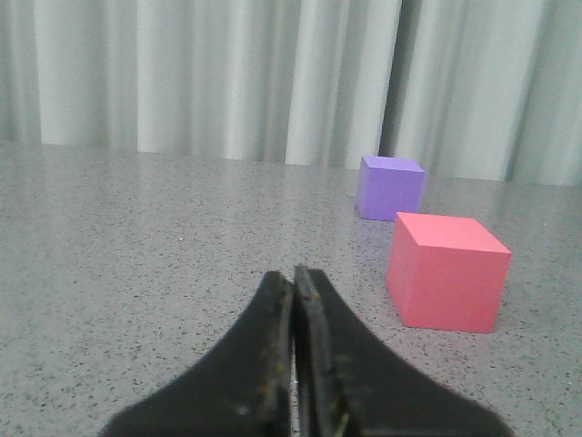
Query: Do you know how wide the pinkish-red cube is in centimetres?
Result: 8.2 centimeters
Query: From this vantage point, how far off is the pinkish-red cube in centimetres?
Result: 28.7 centimeters
